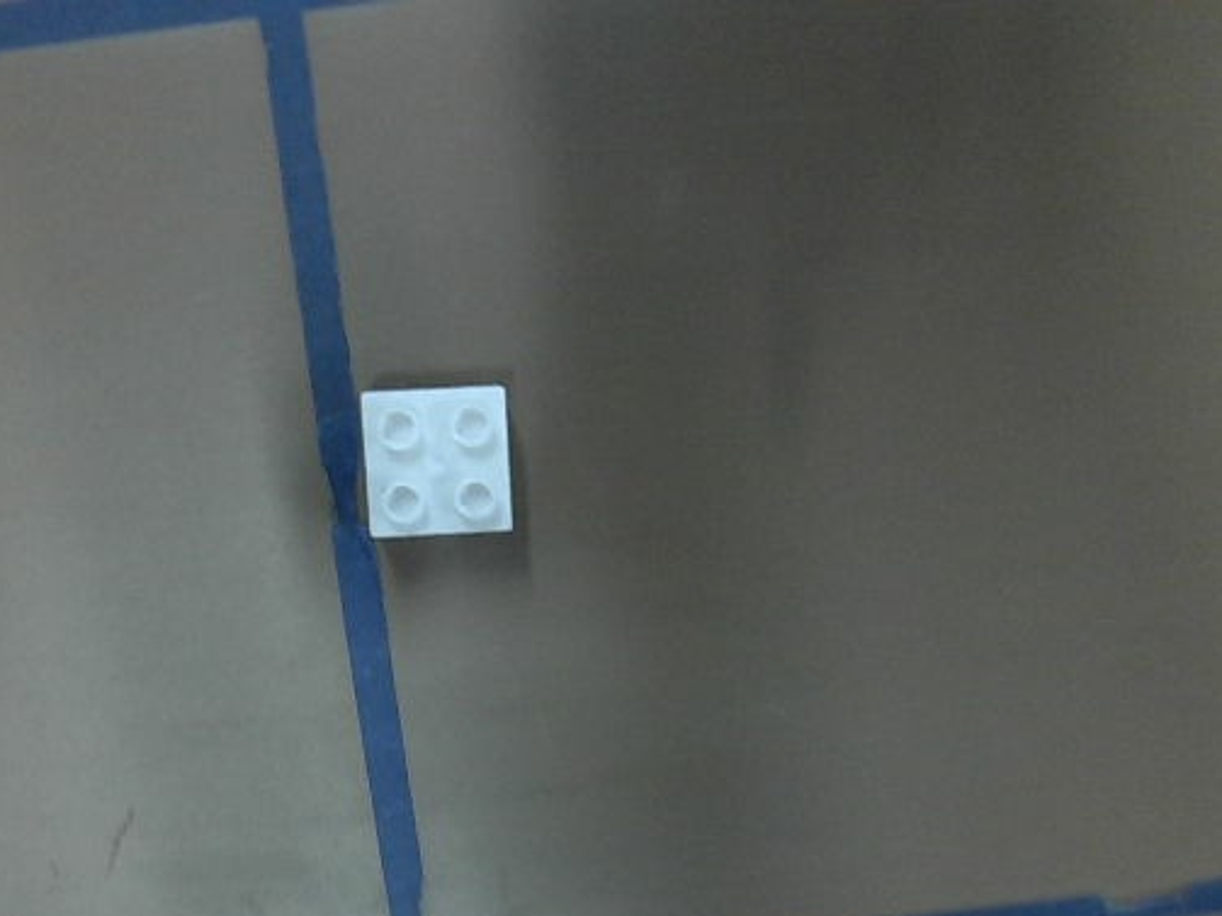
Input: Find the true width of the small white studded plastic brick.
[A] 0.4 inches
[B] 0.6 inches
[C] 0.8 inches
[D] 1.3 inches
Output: D
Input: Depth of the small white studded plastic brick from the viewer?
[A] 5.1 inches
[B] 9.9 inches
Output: B
